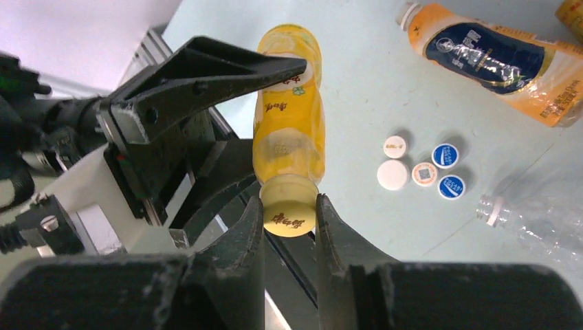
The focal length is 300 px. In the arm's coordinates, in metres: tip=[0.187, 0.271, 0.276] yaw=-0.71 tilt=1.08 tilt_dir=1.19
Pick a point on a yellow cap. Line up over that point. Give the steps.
Yellow cap: pixel (288, 194)
Going straight down, the gripper lands at: (402, 196)
Offset right in the picture ≈ 0.004 m
Offset up in the picture ≈ 0.003 m
Picture right, in the arm's axes = (cos(yaw), sin(yaw)) = (cos(-0.71), sin(-0.71)) = (0.758, -0.652)
Picture up, in the arm's axes = (-sin(yaw), cos(yaw)) = (0.652, 0.758)
Move = offset right × picture right + offset up × picture up = 0.004 × (0.758, -0.652) + 0.003 × (0.652, 0.758) = (0.005, 0.000) m
Goal = tip + move = (0.187, 0.271) + (0.005, 0.000) = (0.192, 0.271) m
Distance to move = √(0.005² + 0.000²) = 0.005 m
Lined up to begin with (within 0.02 m)? 0.005 < 0.02, so yes
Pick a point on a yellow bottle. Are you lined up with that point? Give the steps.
Yellow bottle: pixel (288, 127)
Going straight down, the gripper lands at: (402, 196)
Offset right in the picture ≈ -0.010 m
Offset up in the picture ≈ 0.041 m
Picture right, in the arm's axes = (cos(yaw), sin(yaw)) = (cos(-0.71), sin(-0.71)) = (0.758, -0.652)
Picture up, in the arm's axes = (-sin(yaw), cos(yaw)) = (0.652, 0.758)
Move = offset right × picture right + offset up × picture up = -0.010 × (0.758, -0.652) + 0.041 × (0.652, 0.758) = (0.019, 0.038) m
Goal = tip + move = (0.187, 0.271) + (0.019, 0.038) = (0.206, 0.309) m
Distance to move = √(0.019² + 0.038²) = 0.042 m
Lined up (within 0.02 m)? 0.042 ≥ 0.02, so no
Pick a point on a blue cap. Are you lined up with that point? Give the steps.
Blue cap: pixel (452, 185)
Going straight down, the gripper lands at: (402, 196)
Offset right in the picture ≈ 0.058 m
Offset up in the picture ≈ 0.013 m
Picture right, in the arm's axes = (cos(yaw), sin(yaw)) = (cos(-0.71), sin(-0.71)) = (0.758, -0.652)
Picture up, in the arm's axes = (-sin(yaw), cos(yaw)) = (0.652, 0.758)
Move = offset right × picture right + offset up × picture up = 0.058 × (0.758, -0.652) + 0.013 × (0.652, 0.758) = (0.052, -0.028) m
Goal = tip + move = (0.187, 0.271) + (0.052, -0.028) = (0.239, 0.243) m
Distance to move = √(0.052² + (-0.028)²) = 0.059 m
Lined up (within 0.02 m)? 0.059 ≥ 0.02, so no
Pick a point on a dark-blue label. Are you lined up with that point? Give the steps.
Dark-blue label: pixel (485, 55)
Going straight down, the gripper lands at: (402, 196)
Offset right in the picture ≈ 0.096 m
Offset up in the picture ≈ 0.141 m
Picture right, in the arm's axes = (cos(yaw), sin(yaw)) = (cos(-0.71), sin(-0.71)) = (0.758, -0.652)
Picture up, in the arm's axes = (-sin(yaw), cos(yaw)) = (0.652, 0.758)
Move = offset right × picture right + offset up × picture up = 0.096 × (0.758, -0.652) + 0.141 × (0.652, 0.758) = (0.165, 0.044) m
Goal = tip + move = (0.187, 0.271) + (0.165, 0.044) = (0.352, 0.315) m
Distance to move = √(0.165² + 0.044²) = 0.171 m
Lined up (within 0.02 m)? 0.171 ≥ 0.02, so no
